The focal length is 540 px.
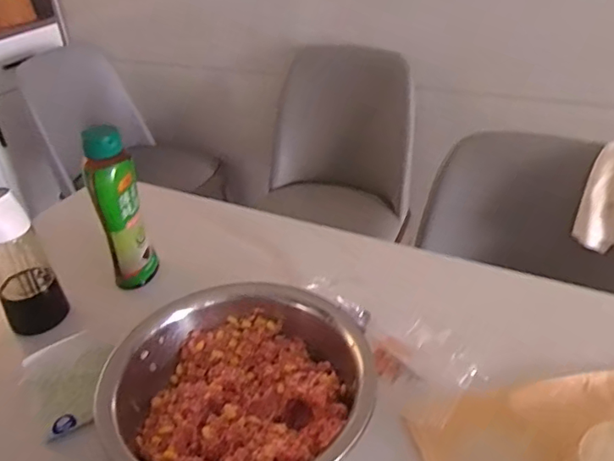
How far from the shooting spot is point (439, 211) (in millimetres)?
1020

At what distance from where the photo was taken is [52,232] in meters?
1.004

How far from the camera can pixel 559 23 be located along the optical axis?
1.651m

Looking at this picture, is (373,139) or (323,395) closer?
(323,395)

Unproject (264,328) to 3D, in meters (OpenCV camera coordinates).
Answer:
(-0.051, 0.118, 0.643)

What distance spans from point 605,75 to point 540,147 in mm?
766

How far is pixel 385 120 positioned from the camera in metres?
1.452

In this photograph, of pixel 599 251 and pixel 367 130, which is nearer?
pixel 599 251

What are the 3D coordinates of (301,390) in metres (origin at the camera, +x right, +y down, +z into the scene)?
(-0.007, 0.166, 0.560)

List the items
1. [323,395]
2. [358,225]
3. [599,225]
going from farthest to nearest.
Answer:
[358,225], [599,225], [323,395]

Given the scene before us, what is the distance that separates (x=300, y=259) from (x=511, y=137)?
0.416m

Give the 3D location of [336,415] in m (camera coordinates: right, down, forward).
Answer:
(0.029, 0.187, 0.545)

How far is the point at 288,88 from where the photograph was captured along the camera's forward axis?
1.568m

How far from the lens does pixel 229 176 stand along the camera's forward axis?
2.292 meters

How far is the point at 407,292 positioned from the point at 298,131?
2.856 ft

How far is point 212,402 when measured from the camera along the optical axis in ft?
1.835

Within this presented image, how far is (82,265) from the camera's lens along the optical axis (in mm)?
1023

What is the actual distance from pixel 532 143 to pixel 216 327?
24.54 inches

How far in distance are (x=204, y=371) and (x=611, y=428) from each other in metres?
0.415

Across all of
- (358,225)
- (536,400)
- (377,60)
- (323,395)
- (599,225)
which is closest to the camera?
(323,395)

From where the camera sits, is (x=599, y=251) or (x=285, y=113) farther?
(x=285, y=113)

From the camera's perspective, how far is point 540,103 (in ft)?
5.228

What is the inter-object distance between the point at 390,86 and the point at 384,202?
31.5 centimetres
